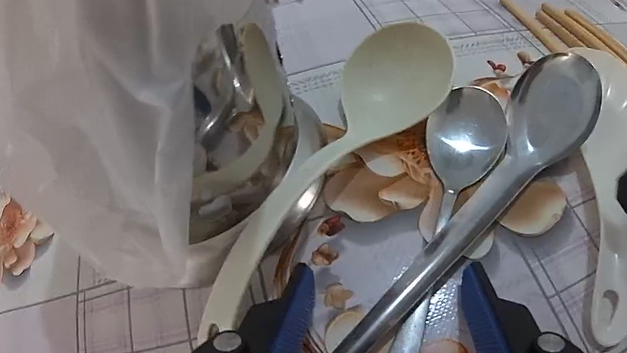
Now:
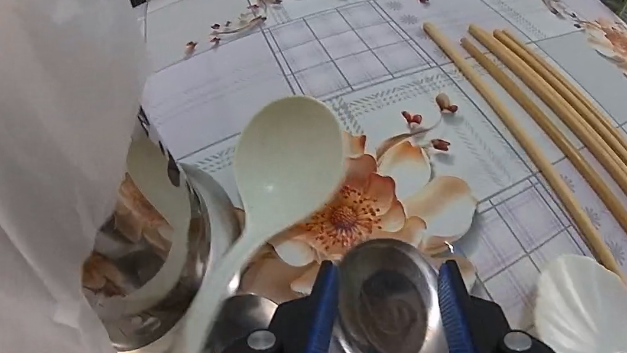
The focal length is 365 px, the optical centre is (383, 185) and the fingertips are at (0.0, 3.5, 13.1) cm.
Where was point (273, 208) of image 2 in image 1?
[375, 116]
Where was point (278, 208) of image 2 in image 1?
[381, 116]
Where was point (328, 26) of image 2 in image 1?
out of view
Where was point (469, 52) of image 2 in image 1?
[544, 24]
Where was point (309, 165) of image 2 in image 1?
[420, 81]
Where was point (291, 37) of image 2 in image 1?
out of view
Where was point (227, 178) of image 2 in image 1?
[314, 100]
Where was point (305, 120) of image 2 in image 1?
[417, 44]
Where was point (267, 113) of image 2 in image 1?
[378, 37]
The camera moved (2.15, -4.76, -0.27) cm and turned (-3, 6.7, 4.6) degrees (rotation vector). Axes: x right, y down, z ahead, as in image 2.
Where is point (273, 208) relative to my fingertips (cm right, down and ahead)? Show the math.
Match in image 1: (375, 116)
Lens distortion: small
Corrected for the turn = (375, 116) rotated by (3, -6.7, -4.6) degrees = (325, 98)
Disparity in y = 98 - 208 = -110 px
Pixels from centre = 98 - 185 = -87 px
Depth = (focal length * move down - pixels from centre * move ahead) / disparity = (365 * (-4.76) - (-87) * (-0.27)) / (-110) = (-1737.4 - 23.49) / (-110) = -1760.89 / (-110) = 16.0 cm
Right of the camera ≈ -5.0 cm
Down from the camera ≈ 1.0 cm
From the fingertips = (right, down, depth) - fingertips = (-5.0, 1.0, 16.0) - (0.0, 3.5, 13.1) = (-5.0, -2.5, 2.9) cm
Between the fingers? no
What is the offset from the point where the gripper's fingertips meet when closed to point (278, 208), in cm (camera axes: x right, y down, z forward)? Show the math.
Match in image 1: (381, 116)
Lens distortion: small
Corrected for the turn = (381, 116) rotated by (3, -6.7, -4.6) degrees = (331, 97)
Disparity in y = 97 - 208 = -111 px
Pixels from centre = 97 - 185 = -88 px
Depth = (focal length * move down - pixels from centre * move ahead) / disparity = (365 * (-4.76) - (-88) * (-0.27)) / (-111) = (-1737.4 - 23.76) / (-111) = -1761.16 / (-111) = 15.9 cm
Right of the camera = (x - centre x) * depth / focal length = (278 - 383) * 15.9 / 365 = -4.6 cm
Down from the camera = (y - centre y) * depth / focal length = (208 - 185) * 15.9 / 365 = 1.0 cm
From the fingertips = (right, down, depth) - fingertips = (-4.6, 1.0, 15.9) - (0.0, 3.5, 13.1) = (-4.6, -2.5, 2.8) cm
Between the fingers? no
